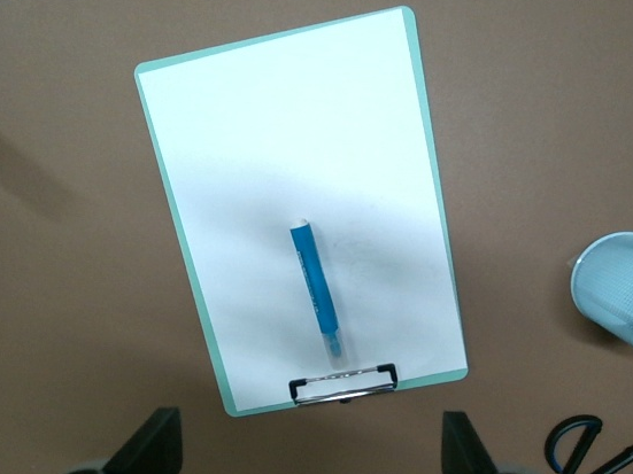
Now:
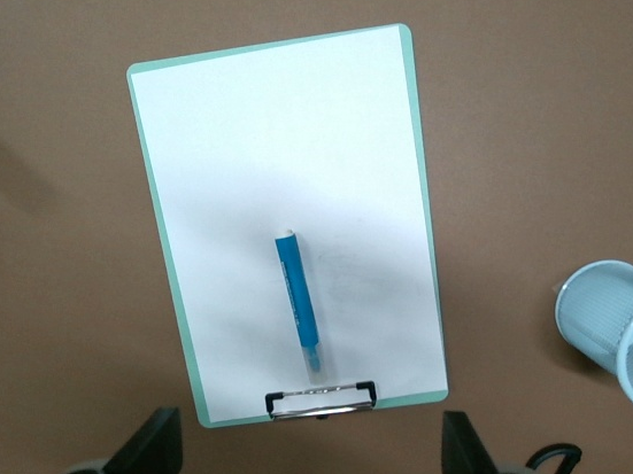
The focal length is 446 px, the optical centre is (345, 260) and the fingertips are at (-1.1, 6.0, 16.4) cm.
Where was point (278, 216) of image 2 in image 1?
[292, 206]
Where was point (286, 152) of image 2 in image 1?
[296, 142]
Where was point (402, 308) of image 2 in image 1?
[418, 290]
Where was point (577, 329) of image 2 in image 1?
[594, 302]
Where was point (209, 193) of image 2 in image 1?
[222, 187]
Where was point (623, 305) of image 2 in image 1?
out of view
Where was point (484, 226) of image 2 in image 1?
[496, 205]
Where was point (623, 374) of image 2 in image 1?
out of view
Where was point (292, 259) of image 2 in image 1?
[308, 248]
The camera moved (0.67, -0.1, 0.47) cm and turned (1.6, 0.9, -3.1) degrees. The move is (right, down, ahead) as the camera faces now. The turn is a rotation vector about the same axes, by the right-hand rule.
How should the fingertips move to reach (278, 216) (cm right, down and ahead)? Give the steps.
In image 1: (292, 206)
Lens distortion: small, but the shift is too small to rely on once the turn is undone
Depth ≈ 36.2 cm
Right of the camera = (x - centre x) × depth / focal length = (278 - 345) × 36.2 / 446 = -5.4 cm
Down from the camera = (y - centre y) × depth / focal length = (216 - 260) × 36.2 / 446 = -3.6 cm
Offset = (right, down, depth) - fingertips = (-5.4, -3.6, 36.2) - (-1.1, 6.0, 16.4) = (-4.3, -9.6, 19.8) cm
Between the fingers? no
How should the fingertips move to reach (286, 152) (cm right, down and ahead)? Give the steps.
In image 1: (296, 142)
Lens distortion: small
Without the rotation = (296, 142) rotated by (-1.6, -0.9, 3.1) degrees = (295, 152)
Shift in x = 295 - 286 = 9 px, too small to triangulate
Depth ≈ 35.3 cm
Right of the camera = (x - centre x) × depth / focal length = (286 - 345) × 35.3 / 446 = -4.7 cm
Down from the camera = (y - centre y) × depth / focal length = (152 - 260) × 35.3 / 446 = -8.5 cm
Offset = (right, down, depth) - fingertips = (-4.7, -8.5, 35.3) - (-1.1, 6.0, 16.4) = (-3.6, -14.5, 18.9) cm
Between the fingers? no
